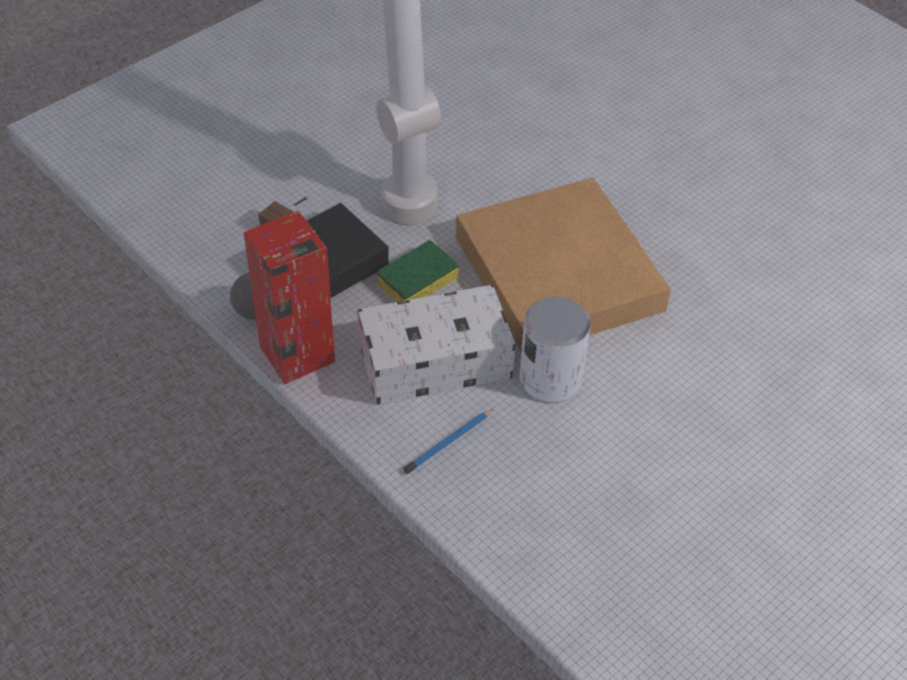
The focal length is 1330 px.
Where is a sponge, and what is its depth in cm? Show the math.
Location: (418, 273)
Opposite edges: (386, 293), (448, 256)
Span in the image = sqrt((448 - 386)**2 + (293 - 256)**2) = 72 px
Actual span ~ 9.2 cm
Distance = focal length * actual span / span in the image = 1330 * 9.2 / 72 = 169.9 cm
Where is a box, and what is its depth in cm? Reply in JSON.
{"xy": [291, 296], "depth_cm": 145.4}
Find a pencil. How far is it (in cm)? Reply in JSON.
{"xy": [446, 442], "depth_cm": 149.9}
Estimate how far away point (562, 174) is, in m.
1.799
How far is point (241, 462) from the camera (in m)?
2.433
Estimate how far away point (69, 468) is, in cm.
241.7
